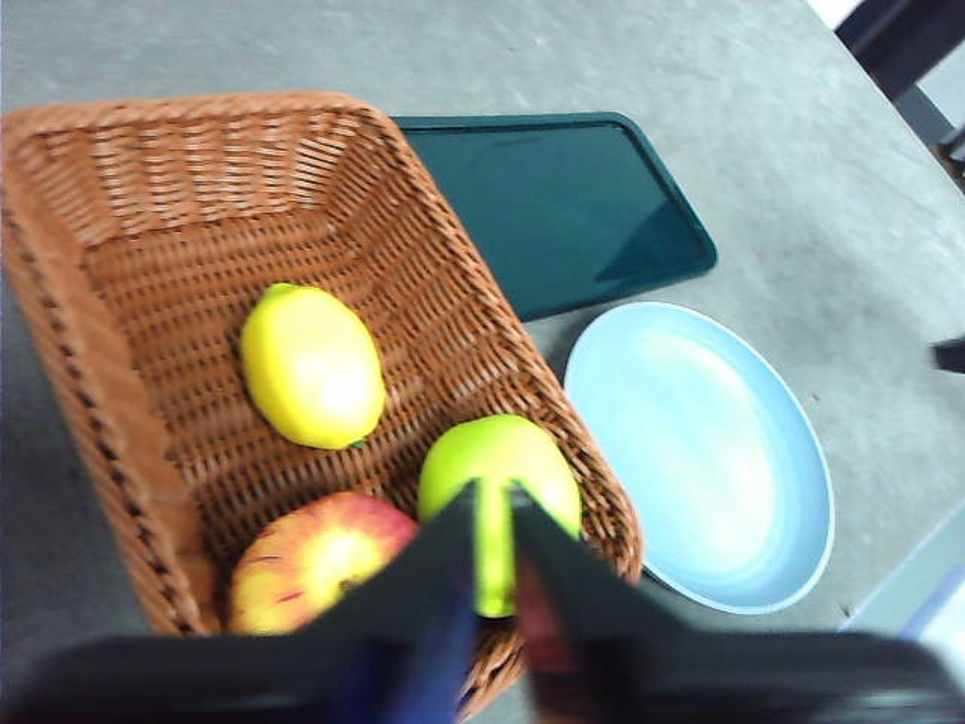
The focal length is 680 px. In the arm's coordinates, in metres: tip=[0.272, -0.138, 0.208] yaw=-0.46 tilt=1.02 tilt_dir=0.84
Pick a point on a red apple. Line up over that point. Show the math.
Red apple: pixel (314, 557)
Where the gripper would land: (305, 677)
Error right in the picture ≈ -0.015 m
Error up in the picture ≈ 0.023 m
Picture right, in the arm's axes = (cos(yaw), sin(yaw)) = (cos(-0.46), sin(-0.46)) = (0.896, -0.444)
Picture up, in the arm's axes = (-sin(yaw), cos(yaw)) = (0.444, 0.896)
Move = error right × picture right + error up × picture up = -0.015 × (0.896, -0.444) + 0.023 × (0.444, 0.896) = (-0.003, 0.027) m
New position = tip + move = (0.272, -0.138) + (-0.003, 0.027) = (0.269, -0.111) m
Distance to move = √((-0.003)² + 0.027²) = 0.027 m
Already lined up (within 0.02 m)? 0.027 ≥ 0.02, so no
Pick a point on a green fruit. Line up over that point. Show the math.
Green fruit: pixel (501, 460)
Where the gripper would land: (305, 677)
Error right in the picture ≈ 0.054 m
Error up in the picture ≈ 0.073 m
Picture right, in the arm's axes = (cos(yaw), sin(yaw)) = (cos(-0.46), sin(-0.46)) = (0.896, -0.444)
Picture up, in the arm's axes = (-sin(yaw), cos(yaw)) = (0.444, 0.896)
Move = error right × picture right + error up × picture up = 0.054 × (0.896, -0.444) + 0.073 × (0.444, 0.896) = (0.081, 0.041) m
New position = tip + move = (0.272, -0.138) + (0.081, 0.041) = (0.353, -0.097) m
Distance to move = √(0.081² + 0.041²) = 0.091 m
Already lined up (within 0.02 m)? 0.091 ≥ 0.02, so no
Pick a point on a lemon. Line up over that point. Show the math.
Lemon: pixel (311, 367)
Where the gripper would land: (305, 677)
Error right in the picture ≈ -0.026 m
Error up in the picture ≈ 0.104 m
Picture right, in the arm's axes = (cos(yaw), sin(yaw)) = (cos(-0.46), sin(-0.46)) = (0.896, -0.444)
Picture up, in the arm's axes = (-sin(yaw), cos(yaw)) = (0.444, 0.896)
Move = error right × picture right + error up × picture up = -0.026 × (0.896, -0.444) + 0.104 × (0.444, 0.896) = (0.023, 0.105) m
New position = tip + move = (0.272, -0.138) + (0.023, 0.105) = (0.295, -0.033) m
Distance to move = √(0.023² + 0.105²) = 0.107 m
Already lined up (within 0.02 m)? 0.107 ≥ 0.02, so no
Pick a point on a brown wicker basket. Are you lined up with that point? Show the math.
Brown wicker basket: pixel (143, 181)
Where the gripper would land: (305, 677)
Error right in the picture ≈ -0.114 m
Error up in the picture ≈ 0.201 m
Picture right, in the arm's axes = (cos(yaw), sin(yaw)) = (cos(-0.46), sin(-0.46)) = (0.896, -0.444)
Picture up, in the arm's axes = (-sin(yaw), cos(yaw)) = (0.444, 0.896)
Move = error right × picture right + error up × picture up = -0.114 × (0.896, -0.444) + 0.201 × (0.444, 0.896) = (-0.013, 0.231) m
New position = tip + move = (0.272, -0.138) + (-0.013, 0.231) = (0.259, 0.093) m
Distance to move = √((-0.013)² + 0.231²) = 0.231 m
Lined up (within 0.02 m)? 0.231 ≥ 0.02, so no
